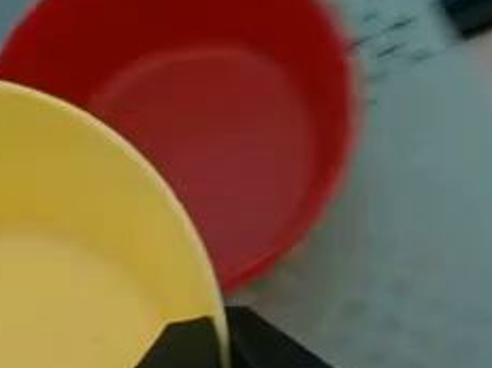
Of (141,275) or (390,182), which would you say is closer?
(141,275)

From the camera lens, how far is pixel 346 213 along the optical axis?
23.5 cm

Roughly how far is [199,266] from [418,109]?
0.532 ft

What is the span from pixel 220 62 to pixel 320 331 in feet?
0.346

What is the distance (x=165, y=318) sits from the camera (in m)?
0.132

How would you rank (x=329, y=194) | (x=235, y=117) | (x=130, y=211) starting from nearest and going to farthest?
(x=130, y=211) < (x=329, y=194) < (x=235, y=117)

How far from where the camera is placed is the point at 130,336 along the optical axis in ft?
0.437

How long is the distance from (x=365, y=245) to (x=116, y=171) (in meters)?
0.131

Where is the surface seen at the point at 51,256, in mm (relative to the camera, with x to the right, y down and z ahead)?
(-41, 15, 141)

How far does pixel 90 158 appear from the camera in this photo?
0.119m

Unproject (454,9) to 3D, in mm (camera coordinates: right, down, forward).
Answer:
(109, -93, 391)

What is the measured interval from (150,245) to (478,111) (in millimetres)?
154

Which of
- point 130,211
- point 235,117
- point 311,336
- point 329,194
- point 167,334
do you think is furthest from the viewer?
point 235,117

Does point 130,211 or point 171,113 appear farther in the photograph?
point 171,113

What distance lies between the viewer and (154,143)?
0.839 feet

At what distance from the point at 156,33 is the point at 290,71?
54 millimetres

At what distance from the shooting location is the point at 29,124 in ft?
0.404

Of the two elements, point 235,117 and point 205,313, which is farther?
point 235,117

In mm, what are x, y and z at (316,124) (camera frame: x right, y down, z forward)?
(22, -19, 233)

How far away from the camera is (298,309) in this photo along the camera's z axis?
0.225 metres

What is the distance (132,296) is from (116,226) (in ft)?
0.051

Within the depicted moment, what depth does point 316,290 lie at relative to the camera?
227 mm

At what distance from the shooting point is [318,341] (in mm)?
220
